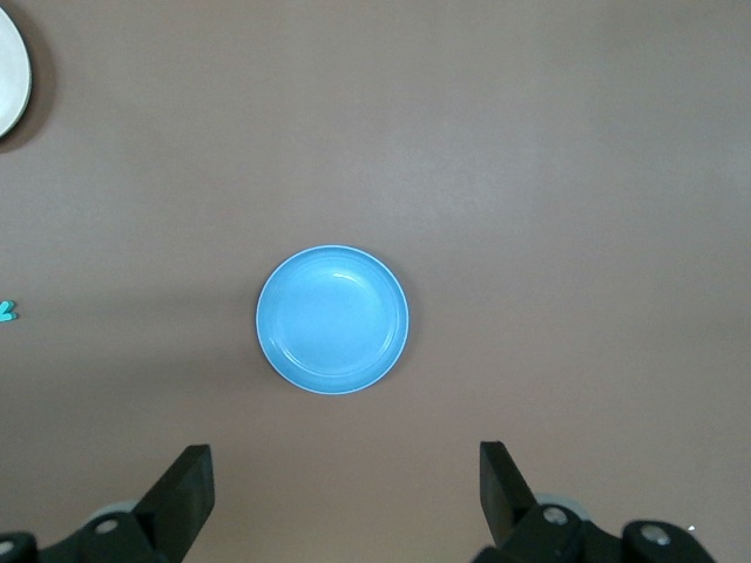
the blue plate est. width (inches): 7.7
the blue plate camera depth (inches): 23.8
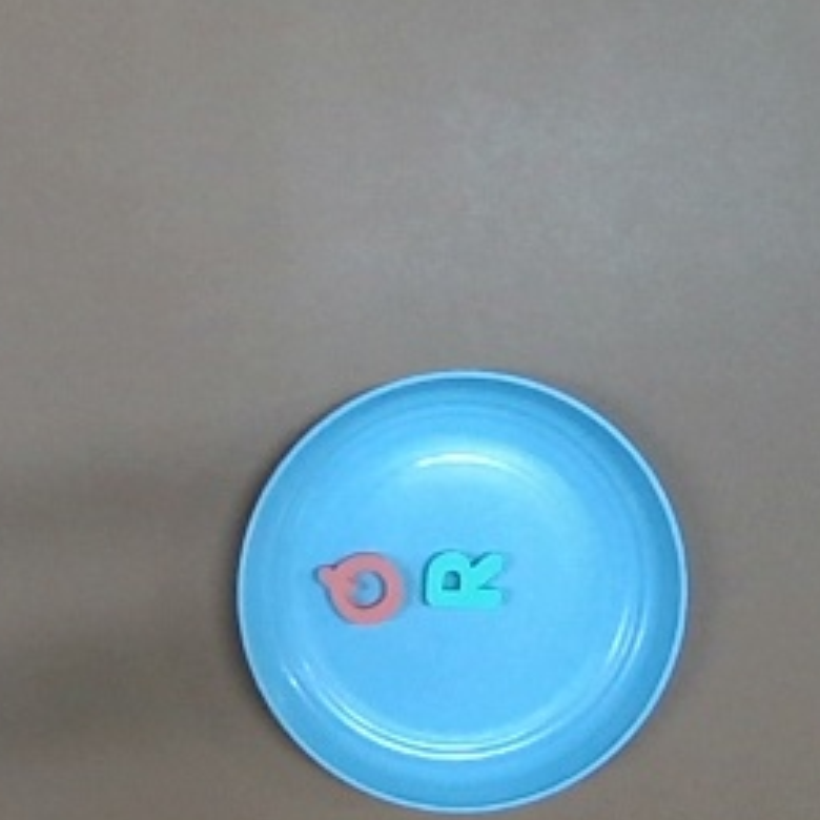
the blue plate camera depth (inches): 21.7
